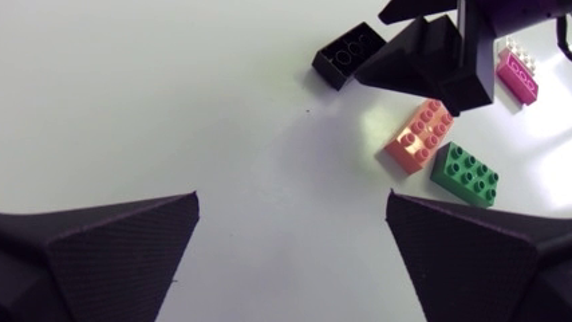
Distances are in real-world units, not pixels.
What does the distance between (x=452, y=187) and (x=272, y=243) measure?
151 mm

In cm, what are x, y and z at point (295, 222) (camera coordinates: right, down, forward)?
(0.6, 4.1, 20.2)

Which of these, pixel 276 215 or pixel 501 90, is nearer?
pixel 276 215

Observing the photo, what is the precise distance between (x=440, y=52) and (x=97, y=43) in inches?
9.98

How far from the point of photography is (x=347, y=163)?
0.728ft

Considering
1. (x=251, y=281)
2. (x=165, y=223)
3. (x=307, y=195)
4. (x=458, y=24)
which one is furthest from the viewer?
(x=307, y=195)

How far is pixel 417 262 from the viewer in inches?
3.35

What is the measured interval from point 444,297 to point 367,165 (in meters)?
0.159

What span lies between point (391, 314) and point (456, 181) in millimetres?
114

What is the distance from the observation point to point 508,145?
0.266 meters

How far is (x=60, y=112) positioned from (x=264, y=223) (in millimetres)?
176

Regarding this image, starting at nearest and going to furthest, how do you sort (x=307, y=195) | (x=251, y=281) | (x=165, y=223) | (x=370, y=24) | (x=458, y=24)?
(x=165, y=223) → (x=458, y=24) → (x=251, y=281) → (x=307, y=195) → (x=370, y=24)

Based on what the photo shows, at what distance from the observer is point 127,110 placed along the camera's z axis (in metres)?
0.199

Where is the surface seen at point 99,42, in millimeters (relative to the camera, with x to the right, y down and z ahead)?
(-160, -95, 209)

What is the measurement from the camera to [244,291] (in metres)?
0.182

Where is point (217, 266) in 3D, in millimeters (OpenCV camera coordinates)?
(-43, 68, 183)

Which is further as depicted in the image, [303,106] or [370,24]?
[370,24]

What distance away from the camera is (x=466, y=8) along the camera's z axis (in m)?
0.125

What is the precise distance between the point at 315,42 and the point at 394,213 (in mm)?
193

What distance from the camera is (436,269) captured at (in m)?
0.075

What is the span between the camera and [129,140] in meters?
0.194

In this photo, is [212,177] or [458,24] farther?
[212,177]

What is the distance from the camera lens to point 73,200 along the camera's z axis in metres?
0.173
